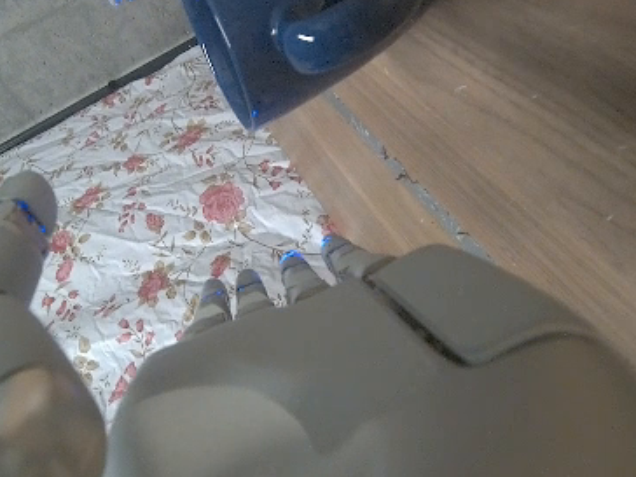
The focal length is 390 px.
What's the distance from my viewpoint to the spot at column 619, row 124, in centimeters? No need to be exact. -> 16
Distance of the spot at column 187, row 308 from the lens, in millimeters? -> 570
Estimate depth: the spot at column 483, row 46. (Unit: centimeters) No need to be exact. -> 19
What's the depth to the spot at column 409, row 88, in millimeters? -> 254
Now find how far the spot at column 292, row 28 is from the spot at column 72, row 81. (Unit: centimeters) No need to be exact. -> 106
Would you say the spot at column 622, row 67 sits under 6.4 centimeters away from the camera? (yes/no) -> no
